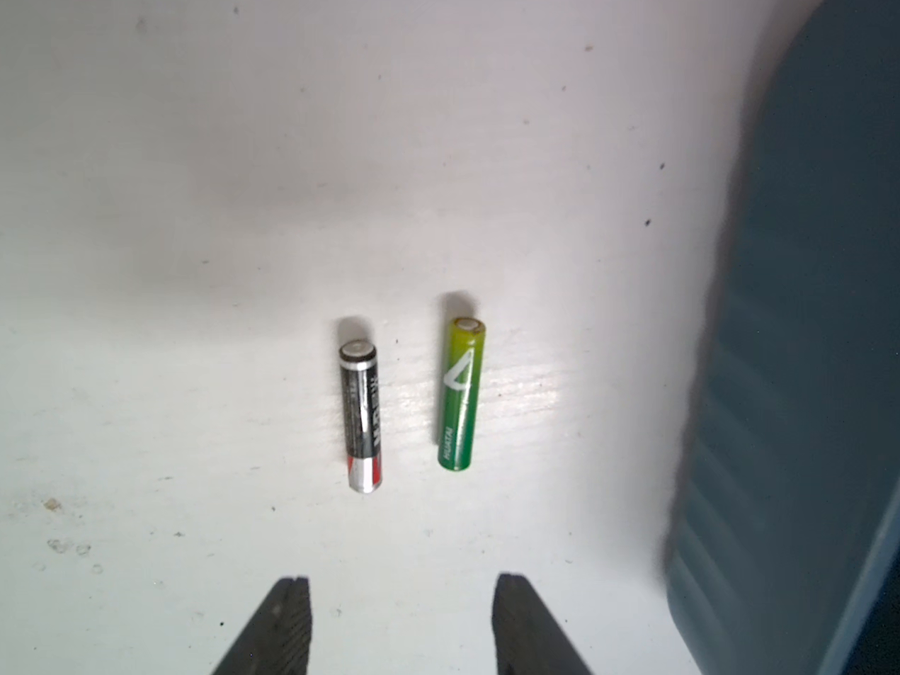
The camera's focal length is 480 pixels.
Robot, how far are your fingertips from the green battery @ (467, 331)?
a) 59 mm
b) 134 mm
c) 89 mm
a
